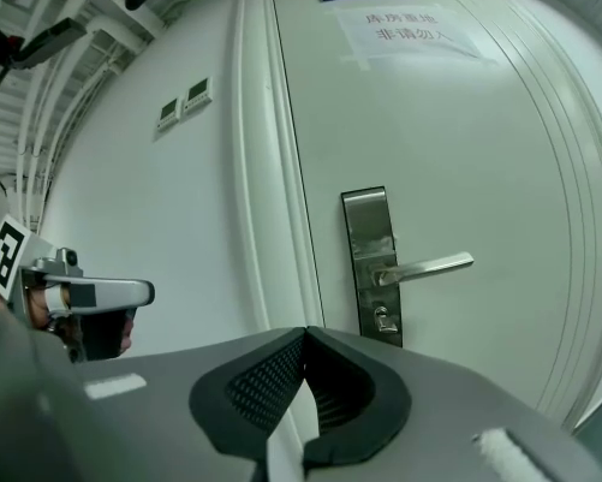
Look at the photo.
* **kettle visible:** no
* **plate in view:** yes
* **handle position in the image:** <430, 268>
* **closer: pixel <418, 226> or pixel <238, 103>:** pixel <418, 226>
